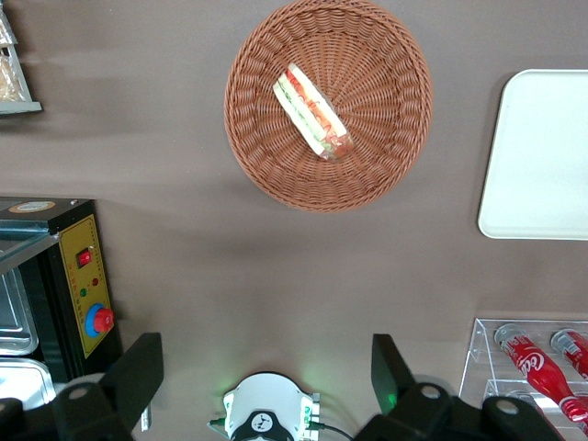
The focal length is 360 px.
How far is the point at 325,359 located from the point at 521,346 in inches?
14.09

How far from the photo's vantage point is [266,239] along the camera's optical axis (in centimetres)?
63.3

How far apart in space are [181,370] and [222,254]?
0.949ft

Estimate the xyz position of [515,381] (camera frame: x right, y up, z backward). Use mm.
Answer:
(442, -315, -712)

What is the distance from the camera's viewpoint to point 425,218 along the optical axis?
0.608m

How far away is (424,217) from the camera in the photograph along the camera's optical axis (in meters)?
0.607

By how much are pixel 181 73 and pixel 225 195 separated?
0.201 m

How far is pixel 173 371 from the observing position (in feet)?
2.443

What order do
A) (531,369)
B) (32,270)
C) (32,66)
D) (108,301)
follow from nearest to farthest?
(32,270) < (32,66) < (531,369) < (108,301)

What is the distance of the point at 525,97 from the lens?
53.4 cm

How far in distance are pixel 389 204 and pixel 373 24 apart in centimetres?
27.2

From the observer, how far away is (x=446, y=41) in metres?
0.514

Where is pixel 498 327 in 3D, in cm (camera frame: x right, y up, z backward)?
(38.3, -19.4, -67.2)

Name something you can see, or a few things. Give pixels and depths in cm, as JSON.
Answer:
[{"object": "cream tray", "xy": [541, 155], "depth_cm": 56.2}, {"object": "sandwich", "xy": [310, 108], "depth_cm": 46.2}, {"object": "round reddish-brown wicker basket", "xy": [387, 155], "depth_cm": 54.9}, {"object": "yellow control panel", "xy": [83, 295], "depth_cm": 59.0}]

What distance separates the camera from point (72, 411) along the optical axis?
9.7 centimetres

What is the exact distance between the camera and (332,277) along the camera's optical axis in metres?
0.654

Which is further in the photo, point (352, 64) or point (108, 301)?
point (108, 301)

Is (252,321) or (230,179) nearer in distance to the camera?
(230,179)
